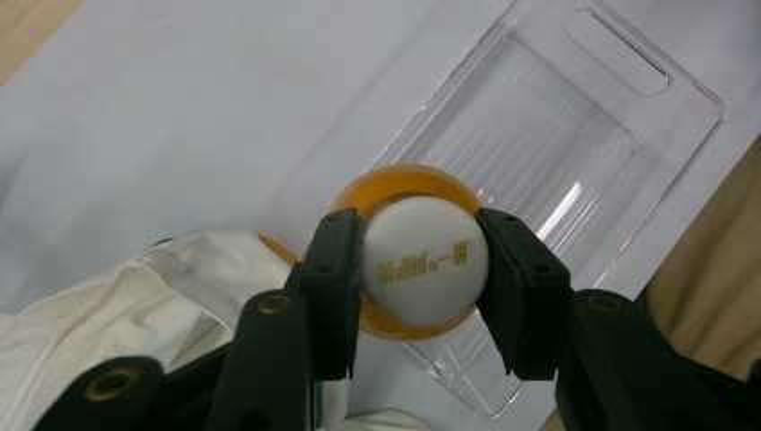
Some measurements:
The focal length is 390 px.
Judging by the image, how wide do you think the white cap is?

0.028 metres

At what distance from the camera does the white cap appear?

0.090 metres

